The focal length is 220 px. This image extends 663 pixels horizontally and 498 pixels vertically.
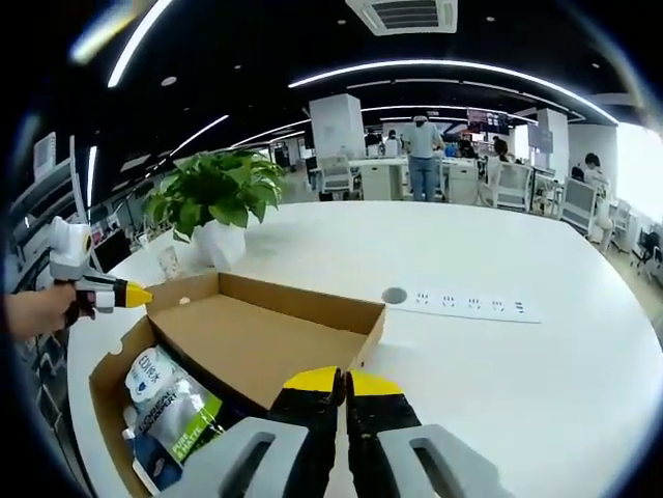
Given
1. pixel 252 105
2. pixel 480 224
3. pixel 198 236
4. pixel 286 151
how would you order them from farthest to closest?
1. pixel 286 151
2. pixel 252 105
3. pixel 480 224
4. pixel 198 236

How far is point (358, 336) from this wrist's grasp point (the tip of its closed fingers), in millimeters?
108

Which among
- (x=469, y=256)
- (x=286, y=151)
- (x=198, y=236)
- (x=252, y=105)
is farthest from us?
(x=286, y=151)

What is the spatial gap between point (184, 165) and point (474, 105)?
6.624 m

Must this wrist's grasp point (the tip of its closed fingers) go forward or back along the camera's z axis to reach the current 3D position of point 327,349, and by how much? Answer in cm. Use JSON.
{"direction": "forward", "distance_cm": 8.2}

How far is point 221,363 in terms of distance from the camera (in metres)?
0.169

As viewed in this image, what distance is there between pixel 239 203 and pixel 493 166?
272.1cm

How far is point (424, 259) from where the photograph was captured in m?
0.422

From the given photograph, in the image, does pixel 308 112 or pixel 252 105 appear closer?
pixel 252 105

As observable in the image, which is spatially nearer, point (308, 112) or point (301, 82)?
point (301, 82)

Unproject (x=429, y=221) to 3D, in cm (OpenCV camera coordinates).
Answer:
(25.9, -13.3, 60.3)

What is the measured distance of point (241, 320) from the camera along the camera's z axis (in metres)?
0.260

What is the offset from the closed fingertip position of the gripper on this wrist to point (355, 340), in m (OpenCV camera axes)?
(0.004, 0.025, 0.099)

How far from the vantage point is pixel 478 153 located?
2383mm

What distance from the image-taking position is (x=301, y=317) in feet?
0.911

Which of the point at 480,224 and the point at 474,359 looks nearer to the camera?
the point at 474,359

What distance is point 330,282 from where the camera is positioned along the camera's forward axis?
39.6 cm

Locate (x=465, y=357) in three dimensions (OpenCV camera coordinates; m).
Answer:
(0.148, 0.109, 0.216)

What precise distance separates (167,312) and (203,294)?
0.081 metres

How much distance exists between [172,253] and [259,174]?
35.8 centimetres

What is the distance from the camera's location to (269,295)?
29.4cm

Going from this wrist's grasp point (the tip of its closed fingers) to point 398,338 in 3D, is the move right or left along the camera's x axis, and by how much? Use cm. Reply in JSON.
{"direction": "right", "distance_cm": 6.1}

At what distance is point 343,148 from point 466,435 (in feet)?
16.939

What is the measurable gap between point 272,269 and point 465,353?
40.4cm

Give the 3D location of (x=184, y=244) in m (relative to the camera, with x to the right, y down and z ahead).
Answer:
(-0.699, -0.099, 0.791)

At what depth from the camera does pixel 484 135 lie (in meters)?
2.153

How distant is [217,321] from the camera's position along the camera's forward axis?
9.82 inches
